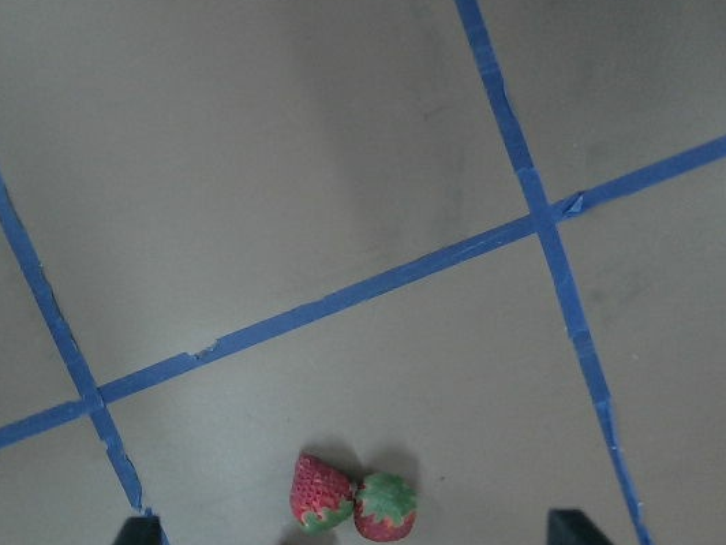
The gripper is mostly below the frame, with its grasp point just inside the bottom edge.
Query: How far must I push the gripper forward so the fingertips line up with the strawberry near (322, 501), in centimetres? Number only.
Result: 13.8
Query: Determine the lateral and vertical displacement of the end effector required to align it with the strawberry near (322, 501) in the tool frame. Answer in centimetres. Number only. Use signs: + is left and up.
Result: 0.4, -5.4
